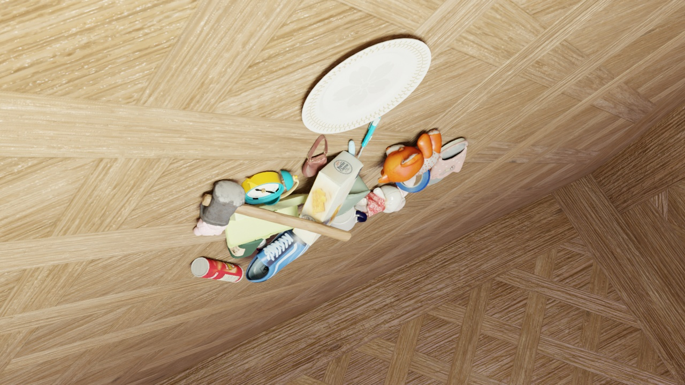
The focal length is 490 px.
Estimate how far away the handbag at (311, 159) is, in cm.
98.9
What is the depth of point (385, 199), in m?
1.362
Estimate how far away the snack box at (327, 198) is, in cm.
108.5
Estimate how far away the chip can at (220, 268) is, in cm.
134.0
